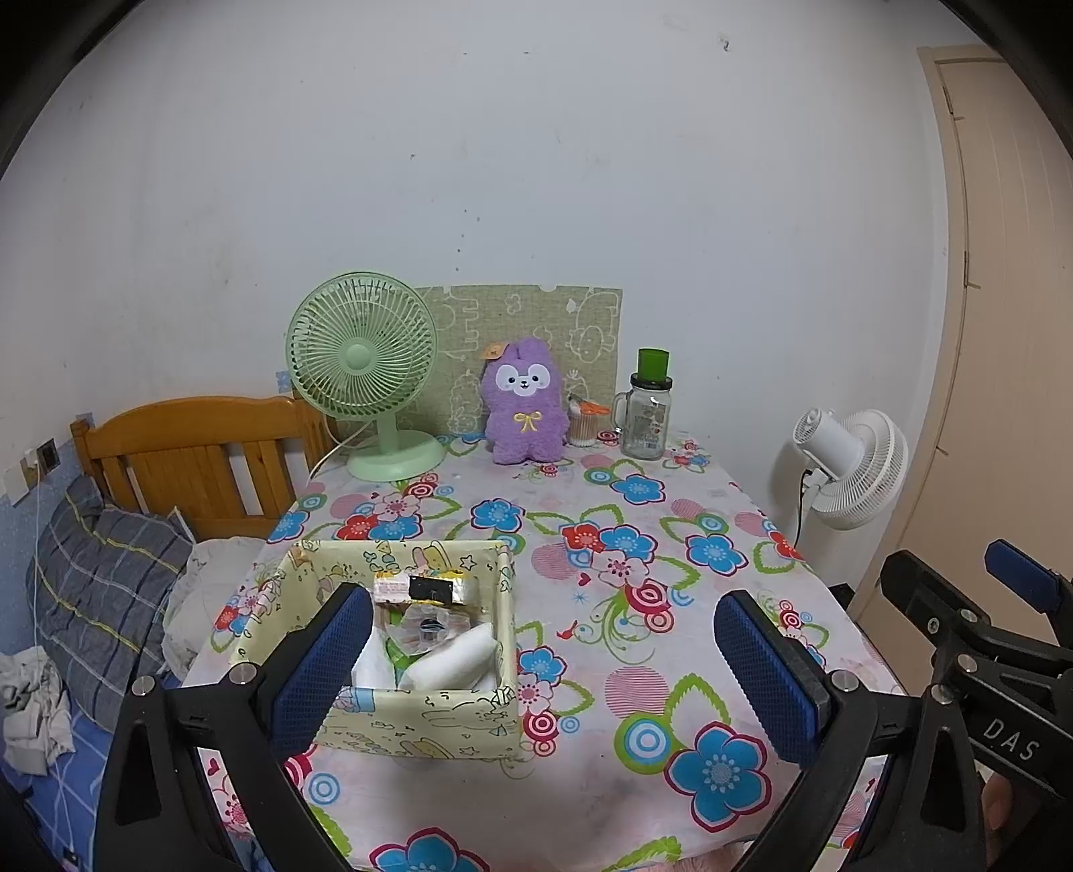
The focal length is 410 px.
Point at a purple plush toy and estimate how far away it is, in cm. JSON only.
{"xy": [524, 404], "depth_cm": 66.3}
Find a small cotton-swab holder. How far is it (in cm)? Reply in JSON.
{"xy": [585, 423], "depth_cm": 72.7}
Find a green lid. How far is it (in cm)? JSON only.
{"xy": [654, 365], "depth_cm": 64.0}
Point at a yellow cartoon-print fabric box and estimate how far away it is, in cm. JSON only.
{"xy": [430, 718], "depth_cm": 20.8}
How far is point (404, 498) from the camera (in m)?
0.58
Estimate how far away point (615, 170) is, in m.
0.60
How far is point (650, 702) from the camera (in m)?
0.29
